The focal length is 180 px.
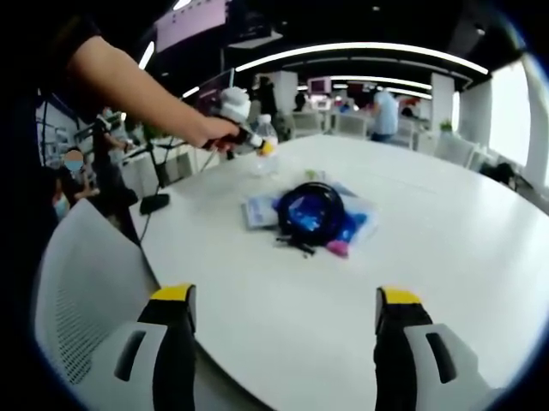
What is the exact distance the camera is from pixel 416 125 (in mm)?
2108

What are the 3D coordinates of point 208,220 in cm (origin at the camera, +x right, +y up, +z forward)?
(-14.8, -2.4, 34.5)

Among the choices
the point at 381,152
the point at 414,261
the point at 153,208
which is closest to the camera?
the point at 414,261

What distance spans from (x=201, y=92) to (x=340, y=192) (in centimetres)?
86.3

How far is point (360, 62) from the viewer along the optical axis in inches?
142.35

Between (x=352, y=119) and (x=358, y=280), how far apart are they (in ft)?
8.464

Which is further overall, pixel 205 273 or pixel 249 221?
pixel 249 221

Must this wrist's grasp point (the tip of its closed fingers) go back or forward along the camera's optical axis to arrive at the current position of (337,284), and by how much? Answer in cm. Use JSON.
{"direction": "forward", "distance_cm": 7.6}

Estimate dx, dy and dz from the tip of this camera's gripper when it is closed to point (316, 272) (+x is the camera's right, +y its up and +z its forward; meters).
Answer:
(0.033, -0.028, 0.097)

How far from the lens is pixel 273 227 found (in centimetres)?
31.4

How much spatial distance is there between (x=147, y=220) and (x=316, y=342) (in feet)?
1.421

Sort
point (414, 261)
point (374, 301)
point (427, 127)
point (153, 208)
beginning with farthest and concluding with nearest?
1. point (427, 127)
2. point (153, 208)
3. point (414, 261)
4. point (374, 301)

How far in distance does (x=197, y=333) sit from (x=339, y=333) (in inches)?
6.02

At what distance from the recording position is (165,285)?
20.5 cm

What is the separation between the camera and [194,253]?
0.870 feet

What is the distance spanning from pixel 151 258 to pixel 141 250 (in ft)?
0.160

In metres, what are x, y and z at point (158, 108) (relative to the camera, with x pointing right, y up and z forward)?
(-0.205, 0.166, 0.214)

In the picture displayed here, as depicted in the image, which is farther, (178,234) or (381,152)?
(381,152)

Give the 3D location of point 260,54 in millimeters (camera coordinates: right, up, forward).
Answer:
(-571, 4009, 3419)

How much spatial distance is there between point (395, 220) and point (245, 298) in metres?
0.296

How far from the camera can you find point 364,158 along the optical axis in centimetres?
64.6

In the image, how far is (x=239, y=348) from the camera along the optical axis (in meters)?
0.141

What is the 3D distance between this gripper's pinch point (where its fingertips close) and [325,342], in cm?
8.6

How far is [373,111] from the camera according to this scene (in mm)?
2045

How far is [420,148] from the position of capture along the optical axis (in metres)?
2.165

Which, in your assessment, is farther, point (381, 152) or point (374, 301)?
point (381, 152)

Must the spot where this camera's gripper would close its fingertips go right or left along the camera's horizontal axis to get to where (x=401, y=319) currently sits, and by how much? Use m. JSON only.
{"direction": "right", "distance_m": 0.047}
